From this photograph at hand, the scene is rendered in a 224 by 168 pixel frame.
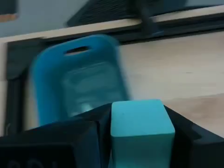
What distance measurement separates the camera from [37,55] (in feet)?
0.75

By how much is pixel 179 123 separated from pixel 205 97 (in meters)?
0.16

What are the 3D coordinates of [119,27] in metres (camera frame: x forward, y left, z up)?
(0.226, -0.011, 0.084)

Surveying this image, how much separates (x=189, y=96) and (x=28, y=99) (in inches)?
9.46

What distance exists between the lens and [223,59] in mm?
214

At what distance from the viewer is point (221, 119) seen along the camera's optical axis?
19.5cm

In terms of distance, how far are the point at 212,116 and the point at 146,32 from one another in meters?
0.15

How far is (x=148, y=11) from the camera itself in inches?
8.79

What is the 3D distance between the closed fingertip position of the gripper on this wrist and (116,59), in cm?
11.4

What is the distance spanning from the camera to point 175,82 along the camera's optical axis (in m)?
0.21

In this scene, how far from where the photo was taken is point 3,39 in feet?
0.90

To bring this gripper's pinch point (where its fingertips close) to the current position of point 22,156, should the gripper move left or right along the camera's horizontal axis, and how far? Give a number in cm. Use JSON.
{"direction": "left", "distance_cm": 3.8}

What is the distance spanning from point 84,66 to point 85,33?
5.4 centimetres

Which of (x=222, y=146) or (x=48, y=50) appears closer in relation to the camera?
(x=222, y=146)

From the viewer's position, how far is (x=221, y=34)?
8.78 inches

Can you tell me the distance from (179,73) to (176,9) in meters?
0.11

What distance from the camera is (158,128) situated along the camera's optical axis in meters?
0.07

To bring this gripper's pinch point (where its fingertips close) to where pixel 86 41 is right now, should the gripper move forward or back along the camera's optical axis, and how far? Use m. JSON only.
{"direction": "forward", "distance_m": 0.083}

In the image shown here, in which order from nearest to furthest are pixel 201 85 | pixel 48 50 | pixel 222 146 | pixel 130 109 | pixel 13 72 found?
pixel 222 146
pixel 130 109
pixel 48 50
pixel 201 85
pixel 13 72

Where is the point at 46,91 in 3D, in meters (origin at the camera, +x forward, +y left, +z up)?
(0.200, 0.084, -0.010)

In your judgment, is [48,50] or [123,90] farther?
[123,90]

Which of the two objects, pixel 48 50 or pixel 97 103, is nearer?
pixel 48 50

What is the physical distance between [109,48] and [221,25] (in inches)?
6.78

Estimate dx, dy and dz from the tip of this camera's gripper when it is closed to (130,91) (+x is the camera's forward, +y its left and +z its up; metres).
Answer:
(0.113, -0.011, 0.009)

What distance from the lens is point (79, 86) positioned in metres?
0.23

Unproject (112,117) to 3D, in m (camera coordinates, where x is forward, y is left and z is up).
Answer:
(0.083, -0.001, -0.019)

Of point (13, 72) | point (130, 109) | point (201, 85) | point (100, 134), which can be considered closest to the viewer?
point (100, 134)
